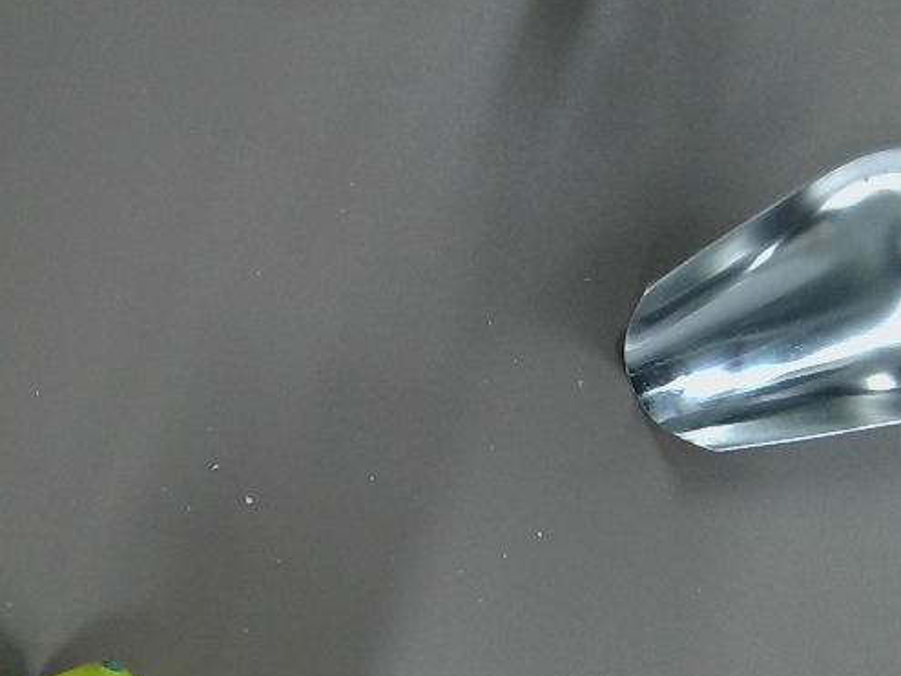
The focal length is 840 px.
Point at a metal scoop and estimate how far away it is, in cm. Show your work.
Pixel: (799, 328)
Edges: (777, 202), (817, 435)
Size in pixels = sqrt((817 - 777)^2 + (435 - 202)^2) = 236 px
Physical size: about 9.0 cm
Depth = focal length * physical size / size in pixels = 840 * 9.0 / 236 = 32.0 cm
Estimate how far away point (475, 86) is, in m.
0.35
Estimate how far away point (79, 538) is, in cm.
34.8
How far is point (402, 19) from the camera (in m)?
0.36
